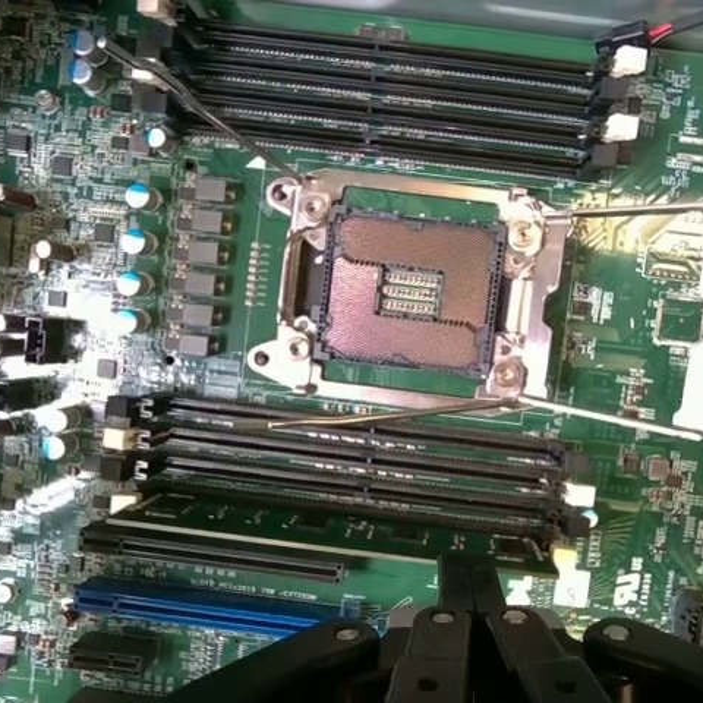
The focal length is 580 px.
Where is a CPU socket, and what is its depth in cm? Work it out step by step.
Location: (384, 289)
Edges: (396, 404), (421, 179)
Size in the image = √((421 - 396)² + (404 - 179)²) = 226 px
True size ≈ 7.6 cm
Depth = focal length · true size / size in the image = 580 · 7.6 / 226 = 19.5 cm
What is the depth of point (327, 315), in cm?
19.3
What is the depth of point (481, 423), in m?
0.20
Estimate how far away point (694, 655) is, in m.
0.09
